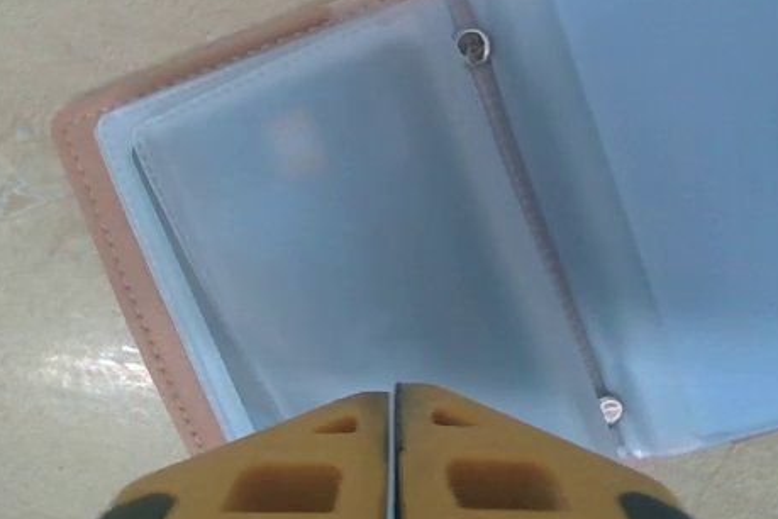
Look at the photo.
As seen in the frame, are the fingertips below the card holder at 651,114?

yes

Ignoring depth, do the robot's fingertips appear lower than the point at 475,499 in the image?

no

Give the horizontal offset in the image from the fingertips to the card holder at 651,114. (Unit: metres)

right by 0.04 m

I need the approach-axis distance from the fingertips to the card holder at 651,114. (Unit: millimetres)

37 mm

